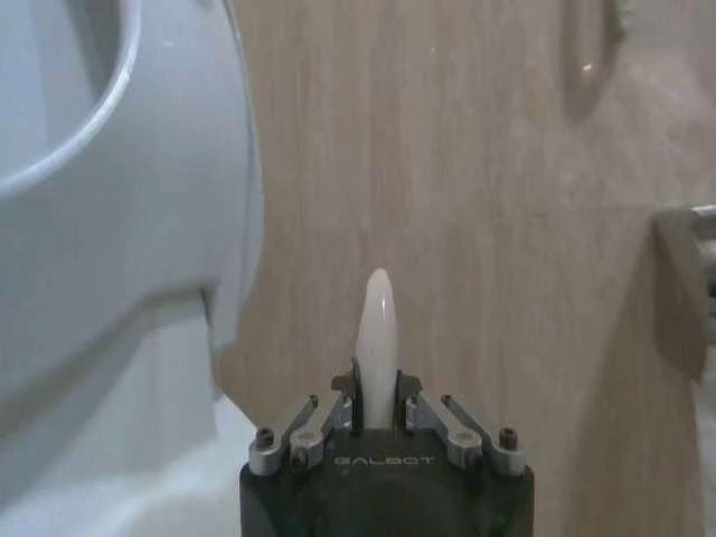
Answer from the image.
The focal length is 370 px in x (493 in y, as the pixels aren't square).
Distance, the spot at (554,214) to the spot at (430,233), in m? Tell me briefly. That's roughly 0.160 m.
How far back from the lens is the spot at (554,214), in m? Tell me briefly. About 0.460 m from the camera.
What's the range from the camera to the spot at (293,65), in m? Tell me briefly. It's roughly 0.578 m from the lens.
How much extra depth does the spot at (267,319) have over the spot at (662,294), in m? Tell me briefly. 0.199 m.
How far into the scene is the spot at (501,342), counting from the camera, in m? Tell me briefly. It's 0.492 m away.
